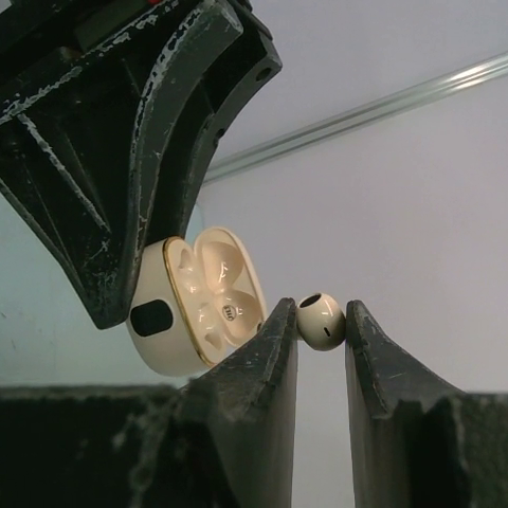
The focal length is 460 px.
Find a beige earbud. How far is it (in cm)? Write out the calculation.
Pixel: (320, 320)
Opposite edges: (321, 293), (321, 350)
Size in pixels = 350 - 293 = 57 px
Physical size: about 1.8 cm
Depth = focal length * physical size / size in pixels = 460 * 1.8 / 57 = 14.5 cm
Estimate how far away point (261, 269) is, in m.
0.910
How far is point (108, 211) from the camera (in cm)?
16.3
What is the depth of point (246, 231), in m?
0.951
